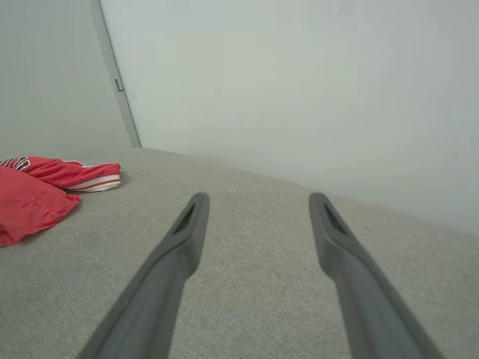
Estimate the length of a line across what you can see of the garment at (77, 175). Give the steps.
True size: about 15.5 cm
Endpoints: (18, 170), (119, 179)
Size in the image = sqrt((119 - 18)^2 + (179 - 170)^2) = 101 px
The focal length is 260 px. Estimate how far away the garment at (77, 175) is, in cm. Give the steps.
Depth = focal length * true size / size in the image = 260 * 15.5 / 101 = 39.9 cm
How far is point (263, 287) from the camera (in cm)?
23.9
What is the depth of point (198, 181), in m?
0.424
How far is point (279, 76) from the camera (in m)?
0.513
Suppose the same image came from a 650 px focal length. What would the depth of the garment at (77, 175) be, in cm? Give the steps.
Depth = focal length * true size / size in the image = 650 * 15.5 / 101 = 99.8 cm
